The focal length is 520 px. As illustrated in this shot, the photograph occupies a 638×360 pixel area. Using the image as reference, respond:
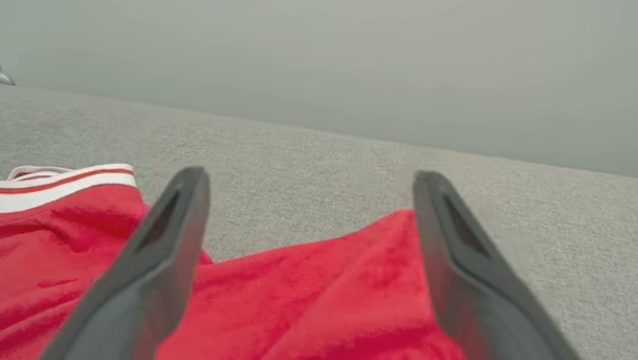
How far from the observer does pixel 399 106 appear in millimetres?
653

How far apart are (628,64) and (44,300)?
58.5cm

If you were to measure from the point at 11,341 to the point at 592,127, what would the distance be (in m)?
0.603

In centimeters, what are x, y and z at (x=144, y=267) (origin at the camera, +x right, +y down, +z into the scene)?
(-2.8, 1.4, 8.2)

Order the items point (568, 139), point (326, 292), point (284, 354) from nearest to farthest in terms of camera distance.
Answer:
point (284, 354) < point (326, 292) < point (568, 139)

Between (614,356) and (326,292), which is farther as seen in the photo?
(614,356)

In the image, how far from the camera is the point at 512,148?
64.1 centimetres

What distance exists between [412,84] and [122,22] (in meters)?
0.413

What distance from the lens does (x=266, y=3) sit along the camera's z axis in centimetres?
62.5

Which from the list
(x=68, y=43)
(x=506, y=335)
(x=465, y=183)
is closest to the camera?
(x=506, y=335)

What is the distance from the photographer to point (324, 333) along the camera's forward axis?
223 mm

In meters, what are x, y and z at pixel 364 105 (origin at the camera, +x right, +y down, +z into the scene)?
(0.058, -0.097, 0.665)

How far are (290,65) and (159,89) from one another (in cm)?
21.6

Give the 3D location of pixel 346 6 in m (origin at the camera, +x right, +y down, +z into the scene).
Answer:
(0.032, -0.206, 0.600)

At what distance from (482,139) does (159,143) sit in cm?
40.6

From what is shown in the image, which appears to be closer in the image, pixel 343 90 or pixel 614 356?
pixel 614 356

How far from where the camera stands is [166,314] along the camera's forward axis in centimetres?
8.5

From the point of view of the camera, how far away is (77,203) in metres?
0.269

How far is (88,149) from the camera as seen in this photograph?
15.67 inches

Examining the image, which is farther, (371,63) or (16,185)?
(371,63)

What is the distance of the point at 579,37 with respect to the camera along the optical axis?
0.551 meters

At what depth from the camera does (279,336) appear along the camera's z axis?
9.10 inches

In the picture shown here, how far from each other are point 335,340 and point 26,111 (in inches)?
15.04
